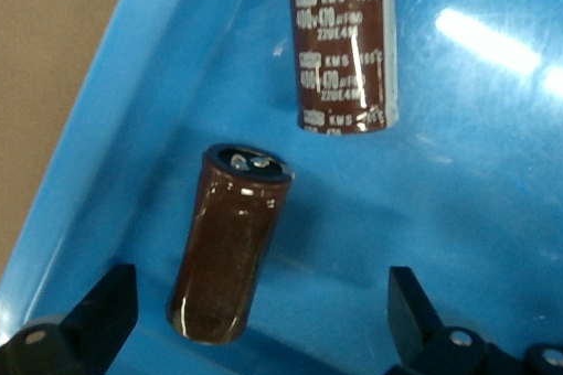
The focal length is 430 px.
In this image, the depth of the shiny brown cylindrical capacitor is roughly 13 cm.
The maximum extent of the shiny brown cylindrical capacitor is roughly 6 cm.
